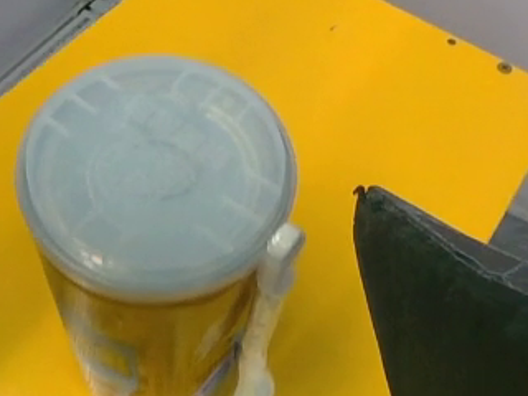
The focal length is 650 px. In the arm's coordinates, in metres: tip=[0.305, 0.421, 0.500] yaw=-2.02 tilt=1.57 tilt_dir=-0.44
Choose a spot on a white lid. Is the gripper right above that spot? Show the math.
White lid: pixel (159, 169)
Where the gripper would land: (166, 206)
Gap right in the picture ≈ -0.002 m
Gap up in the picture ≈ 0.006 m
Picture right, in the arm's axes = (cos(yaw), sin(yaw)) = (cos(-2.02), sin(-2.02)) = (-0.434, -0.901)
Picture up, in the arm's axes = (-sin(yaw), cos(yaw)) = (0.901, -0.434)
Move = gap right × picture right + gap up × picture up = -0.002 × (-0.434, -0.901) + 0.006 × (0.901, -0.434) = (0.006, -0.001) m
New position = tip + move = (0.305, 0.421) + (0.006, -0.001) = (0.311, 0.420) m
Distance to move = √(0.006² + (-0.001)²) = 0.006 m
Lined up (within 0.02 m)? 0.006 < 0.02, so yes
